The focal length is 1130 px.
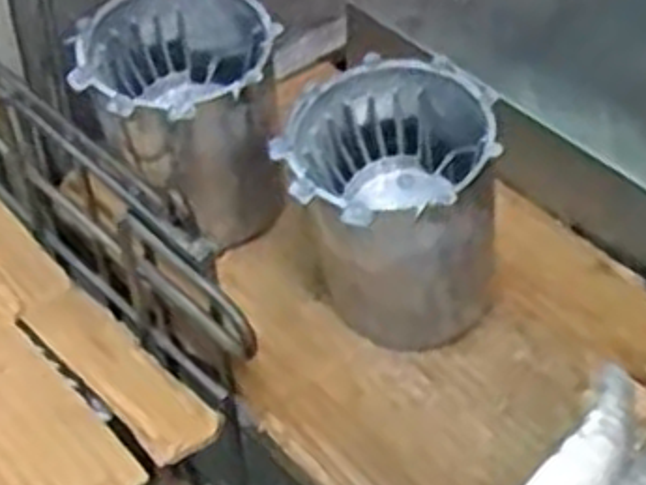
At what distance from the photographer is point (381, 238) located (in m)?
0.483

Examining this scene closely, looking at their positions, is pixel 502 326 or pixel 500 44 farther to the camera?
pixel 500 44

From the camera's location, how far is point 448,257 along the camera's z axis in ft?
1.677

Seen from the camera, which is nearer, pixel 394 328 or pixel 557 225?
pixel 394 328

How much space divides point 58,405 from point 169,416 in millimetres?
53

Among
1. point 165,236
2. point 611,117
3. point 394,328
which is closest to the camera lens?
point 165,236

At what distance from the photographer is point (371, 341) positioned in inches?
22.14

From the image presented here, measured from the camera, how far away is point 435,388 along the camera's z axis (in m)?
0.548

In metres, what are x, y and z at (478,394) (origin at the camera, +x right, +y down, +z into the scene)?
(0.075, 0.073, 0.546)

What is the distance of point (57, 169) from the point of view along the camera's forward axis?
2.108 feet

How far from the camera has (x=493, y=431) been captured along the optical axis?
1.736 ft

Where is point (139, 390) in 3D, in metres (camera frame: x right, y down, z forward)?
(-0.089, 0.072, 0.554)

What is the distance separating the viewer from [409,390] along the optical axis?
54.4 cm

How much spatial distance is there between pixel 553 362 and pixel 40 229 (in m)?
0.290

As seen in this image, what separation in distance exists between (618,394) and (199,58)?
11.57 inches

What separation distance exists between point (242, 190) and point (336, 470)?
0.505 ft

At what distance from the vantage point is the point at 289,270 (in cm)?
60.9

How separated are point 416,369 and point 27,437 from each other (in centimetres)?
18.6

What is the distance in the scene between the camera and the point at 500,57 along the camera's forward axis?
0.643 meters

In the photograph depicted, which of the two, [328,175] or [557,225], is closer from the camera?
[328,175]

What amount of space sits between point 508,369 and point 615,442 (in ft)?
0.350

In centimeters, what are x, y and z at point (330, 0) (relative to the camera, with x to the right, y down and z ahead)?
(0.5, -16.6, 77.5)

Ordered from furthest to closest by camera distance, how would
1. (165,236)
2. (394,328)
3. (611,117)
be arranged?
(611,117)
(394,328)
(165,236)
